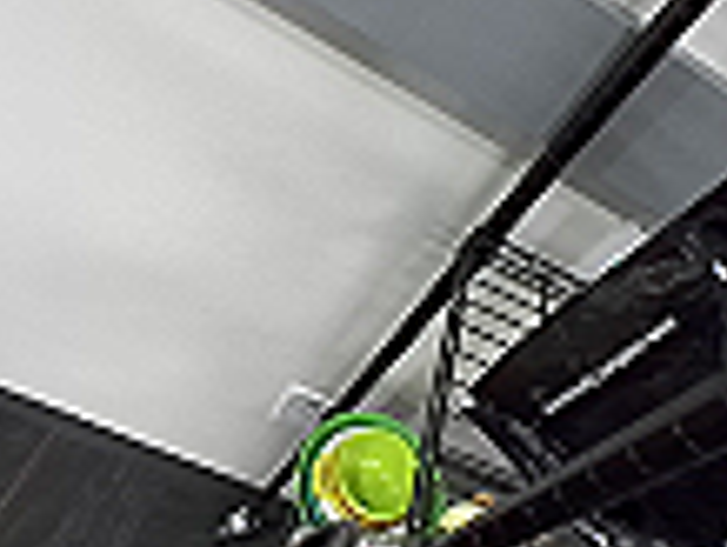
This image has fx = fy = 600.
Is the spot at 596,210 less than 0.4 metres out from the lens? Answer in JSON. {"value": false}
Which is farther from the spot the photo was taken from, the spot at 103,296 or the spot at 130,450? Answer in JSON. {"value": "spot at 130,450"}
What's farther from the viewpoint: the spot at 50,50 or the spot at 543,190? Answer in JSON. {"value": "spot at 50,50"}
